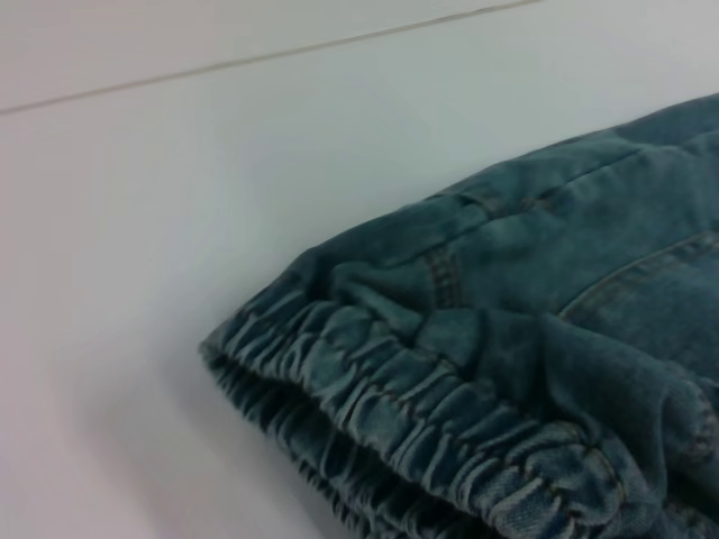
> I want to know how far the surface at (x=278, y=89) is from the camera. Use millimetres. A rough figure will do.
Relative to the camera, the surface at (x=278, y=89) sits at a depth of 351 millimetres.
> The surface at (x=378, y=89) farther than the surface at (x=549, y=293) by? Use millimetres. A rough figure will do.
In this image, the surface at (x=378, y=89) is behind the surface at (x=549, y=293) by roughly 79 millimetres.
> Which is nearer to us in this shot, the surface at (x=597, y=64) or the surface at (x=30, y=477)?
For the surface at (x=597, y=64) versus the surface at (x=30, y=477), closer to the camera is the surface at (x=30, y=477).
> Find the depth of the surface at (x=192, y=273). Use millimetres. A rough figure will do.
Judging by eye, the surface at (x=192, y=273) is 274 millimetres from the camera.
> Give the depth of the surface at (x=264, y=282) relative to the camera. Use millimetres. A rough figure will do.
The camera sees the surface at (x=264, y=282) at a depth of 277 millimetres.
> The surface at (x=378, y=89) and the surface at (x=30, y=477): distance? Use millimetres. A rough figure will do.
The estimated distance from the surface at (x=30, y=477) to the surface at (x=378, y=89) is 247 millimetres.
